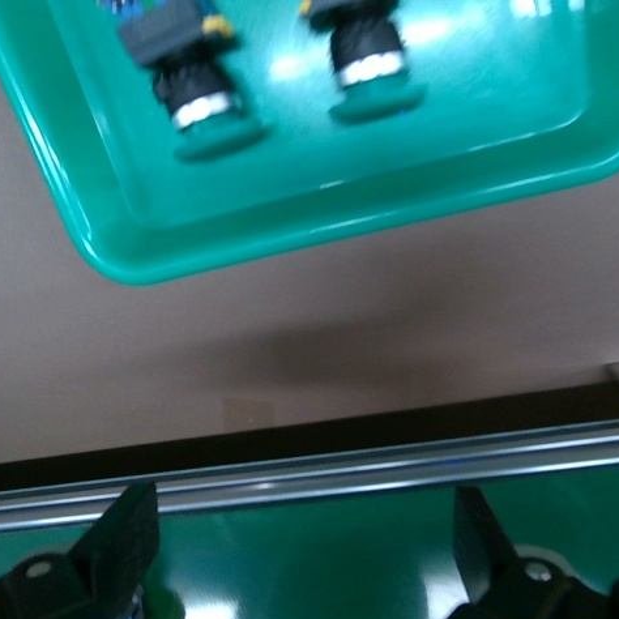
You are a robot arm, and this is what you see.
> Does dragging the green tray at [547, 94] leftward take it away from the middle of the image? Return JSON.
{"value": "no"}
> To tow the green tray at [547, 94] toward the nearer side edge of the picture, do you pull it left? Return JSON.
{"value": "no"}
